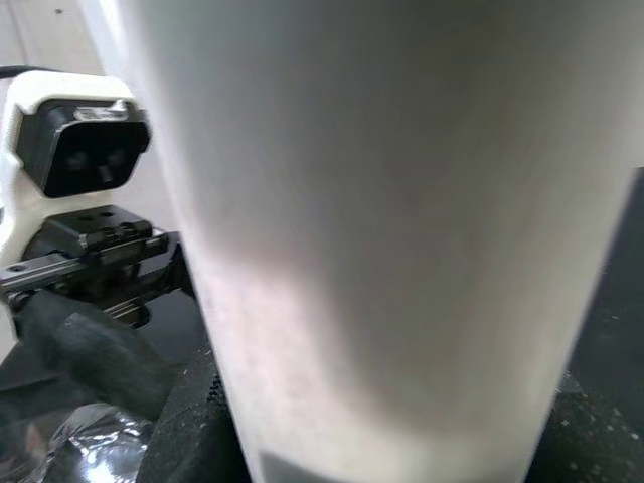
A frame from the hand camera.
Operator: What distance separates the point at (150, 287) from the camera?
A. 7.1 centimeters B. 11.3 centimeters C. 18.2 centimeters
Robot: C
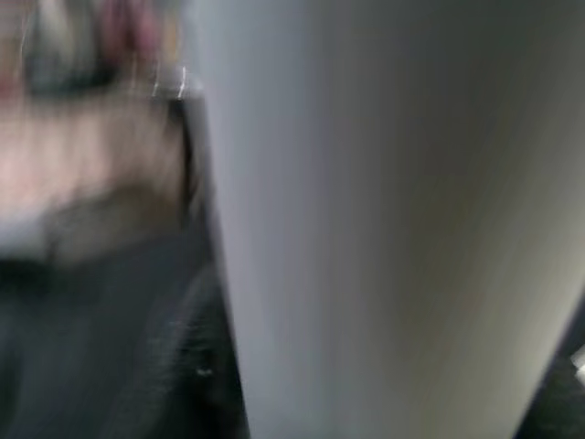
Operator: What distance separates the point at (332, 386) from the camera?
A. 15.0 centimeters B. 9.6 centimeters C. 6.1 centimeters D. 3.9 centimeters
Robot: C
